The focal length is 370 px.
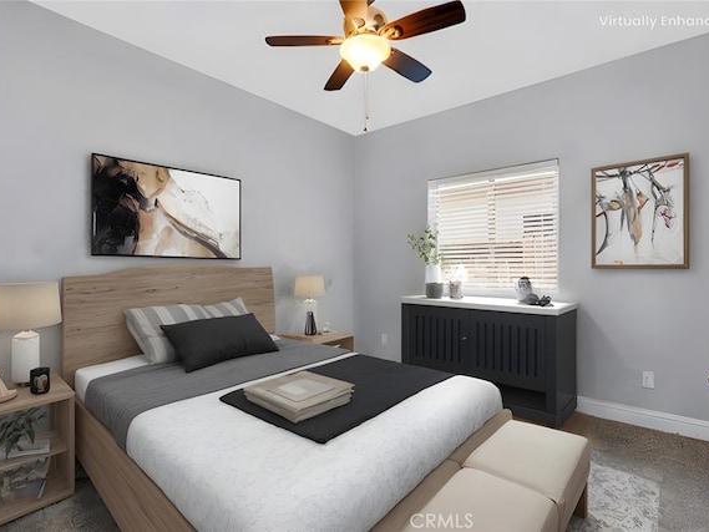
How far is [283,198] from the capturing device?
3723 millimetres

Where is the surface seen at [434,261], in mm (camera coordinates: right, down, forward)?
(795, -50, 3733)

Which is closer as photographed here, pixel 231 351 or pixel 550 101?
pixel 231 351

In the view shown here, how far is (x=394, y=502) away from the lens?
48.4 inches

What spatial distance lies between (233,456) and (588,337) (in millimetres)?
2869

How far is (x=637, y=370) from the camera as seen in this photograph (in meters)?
2.79

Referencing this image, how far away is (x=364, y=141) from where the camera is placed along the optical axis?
4438 mm

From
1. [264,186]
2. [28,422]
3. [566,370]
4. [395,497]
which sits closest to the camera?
[395,497]

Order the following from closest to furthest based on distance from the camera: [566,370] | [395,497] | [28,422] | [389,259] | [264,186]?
[395,497] < [28,422] < [566,370] < [264,186] < [389,259]

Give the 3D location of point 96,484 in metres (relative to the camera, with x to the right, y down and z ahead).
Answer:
(-1.30, 1.10, 1.83)

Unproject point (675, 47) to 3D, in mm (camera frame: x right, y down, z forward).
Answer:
(2246, -1526, 2652)

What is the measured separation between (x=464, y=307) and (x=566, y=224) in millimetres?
1069

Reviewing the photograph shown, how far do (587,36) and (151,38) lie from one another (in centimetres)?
305

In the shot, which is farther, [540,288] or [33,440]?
[540,288]

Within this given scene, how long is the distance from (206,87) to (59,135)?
1202 mm

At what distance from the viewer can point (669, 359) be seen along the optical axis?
2.68 metres

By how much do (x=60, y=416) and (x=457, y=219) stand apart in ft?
11.4

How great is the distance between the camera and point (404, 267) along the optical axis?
161 inches

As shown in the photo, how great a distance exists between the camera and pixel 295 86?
10.8ft

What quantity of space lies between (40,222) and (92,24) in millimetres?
1365

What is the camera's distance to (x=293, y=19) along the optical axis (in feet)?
7.87

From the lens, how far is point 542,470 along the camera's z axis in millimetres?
1441

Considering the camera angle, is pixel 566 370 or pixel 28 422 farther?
pixel 566 370
